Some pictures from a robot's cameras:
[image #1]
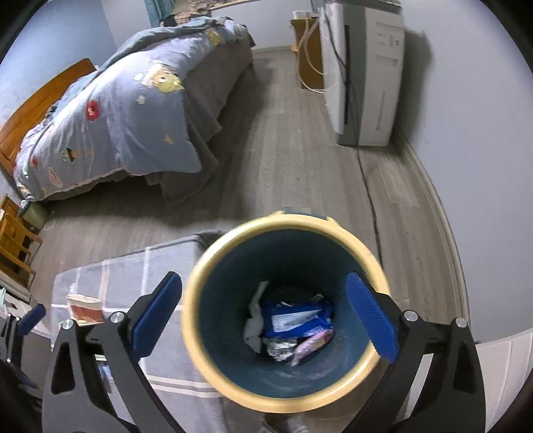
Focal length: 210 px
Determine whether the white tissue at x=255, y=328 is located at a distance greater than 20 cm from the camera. yes
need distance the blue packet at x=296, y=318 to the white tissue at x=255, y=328 9.0 cm
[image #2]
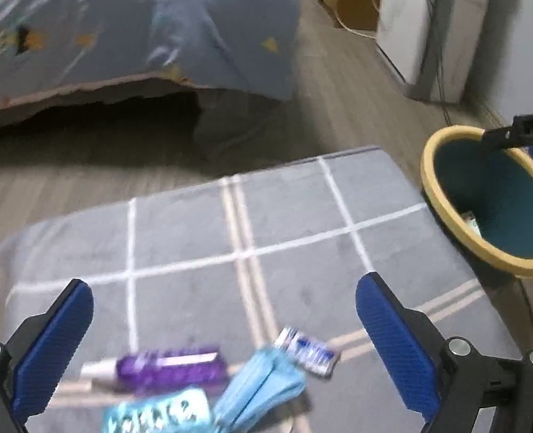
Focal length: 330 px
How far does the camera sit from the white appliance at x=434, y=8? 73.3 cm
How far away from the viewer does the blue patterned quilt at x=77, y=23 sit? 52.5 cm
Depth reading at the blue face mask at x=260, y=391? 23.8 cm
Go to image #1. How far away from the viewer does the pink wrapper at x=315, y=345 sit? 35.8 cm
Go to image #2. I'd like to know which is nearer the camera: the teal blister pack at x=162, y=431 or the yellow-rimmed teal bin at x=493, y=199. the teal blister pack
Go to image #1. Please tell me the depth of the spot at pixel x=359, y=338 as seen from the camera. 23.2 cm
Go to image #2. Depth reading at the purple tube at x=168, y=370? 24.1 cm
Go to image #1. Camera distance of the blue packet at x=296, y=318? 37.3 cm
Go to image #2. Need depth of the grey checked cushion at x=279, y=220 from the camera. 37.6 cm
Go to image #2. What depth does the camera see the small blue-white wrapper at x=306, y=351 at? 27.5 cm
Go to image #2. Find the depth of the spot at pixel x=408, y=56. 93.3 cm
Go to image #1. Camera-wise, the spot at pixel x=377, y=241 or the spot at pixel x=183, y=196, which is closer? the spot at pixel x=377, y=241
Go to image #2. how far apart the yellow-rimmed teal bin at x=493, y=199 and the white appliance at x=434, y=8 62.6 cm
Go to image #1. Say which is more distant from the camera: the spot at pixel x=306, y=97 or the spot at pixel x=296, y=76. the spot at pixel x=296, y=76
